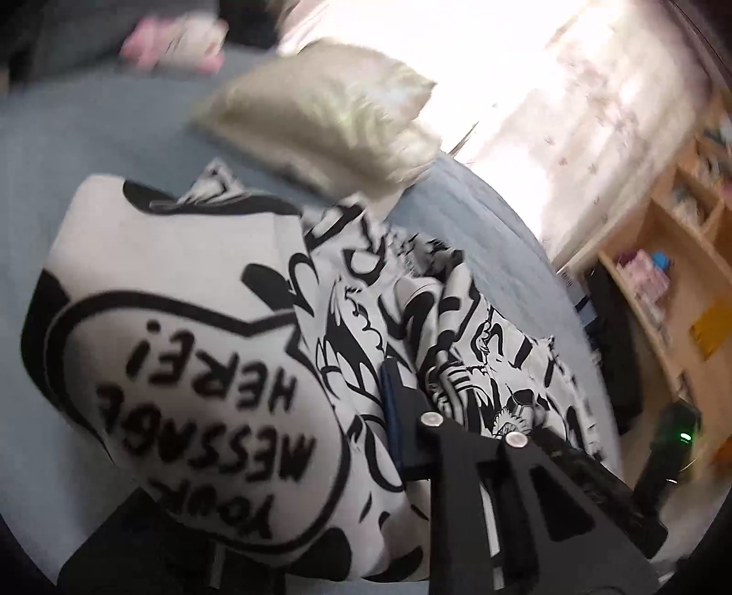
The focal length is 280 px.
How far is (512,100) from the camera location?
3.366 ft

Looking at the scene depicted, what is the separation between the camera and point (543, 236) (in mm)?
1383

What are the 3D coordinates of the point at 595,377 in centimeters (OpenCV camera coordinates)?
(78.5, 28.8, 67.2)

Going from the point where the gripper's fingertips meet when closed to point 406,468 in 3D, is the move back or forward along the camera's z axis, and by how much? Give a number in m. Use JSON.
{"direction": "back", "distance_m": 0.071}

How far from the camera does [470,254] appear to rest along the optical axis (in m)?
0.54

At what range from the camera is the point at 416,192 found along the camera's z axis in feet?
1.91

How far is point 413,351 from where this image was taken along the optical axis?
0.21 metres

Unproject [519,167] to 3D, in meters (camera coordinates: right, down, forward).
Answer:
(0.848, -0.677, 1.240)

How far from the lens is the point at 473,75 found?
1014 mm

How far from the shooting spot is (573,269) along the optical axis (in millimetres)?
1347

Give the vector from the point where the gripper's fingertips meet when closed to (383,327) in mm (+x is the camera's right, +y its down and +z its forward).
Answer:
(15, -9, 74)

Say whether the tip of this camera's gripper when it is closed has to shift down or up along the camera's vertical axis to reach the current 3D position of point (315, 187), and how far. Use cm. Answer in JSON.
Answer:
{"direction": "up", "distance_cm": 16.2}

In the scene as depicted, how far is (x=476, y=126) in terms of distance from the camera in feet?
3.91

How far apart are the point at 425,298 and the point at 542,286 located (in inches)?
29.64

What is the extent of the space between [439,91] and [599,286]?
1362 millimetres

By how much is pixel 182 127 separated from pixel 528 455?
47.4 centimetres

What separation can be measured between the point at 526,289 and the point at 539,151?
1036 millimetres

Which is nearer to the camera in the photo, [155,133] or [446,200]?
[155,133]

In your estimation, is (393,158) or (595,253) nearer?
(393,158)

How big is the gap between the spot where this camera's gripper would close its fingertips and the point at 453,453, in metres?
0.07

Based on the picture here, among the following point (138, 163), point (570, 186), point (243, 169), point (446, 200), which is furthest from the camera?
point (570, 186)

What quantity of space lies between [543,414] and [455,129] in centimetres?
143.1

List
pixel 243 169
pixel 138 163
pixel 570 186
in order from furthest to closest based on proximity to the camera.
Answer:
1. pixel 570 186
2. pixel 243 169
3. pixel 138 163

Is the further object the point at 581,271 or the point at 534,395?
the point at 581,271

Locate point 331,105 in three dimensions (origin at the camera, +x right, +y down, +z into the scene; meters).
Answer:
(-0.037, -0.216, 0.272)

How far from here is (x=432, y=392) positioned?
186 millimetres

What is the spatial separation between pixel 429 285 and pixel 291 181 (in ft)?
0.71
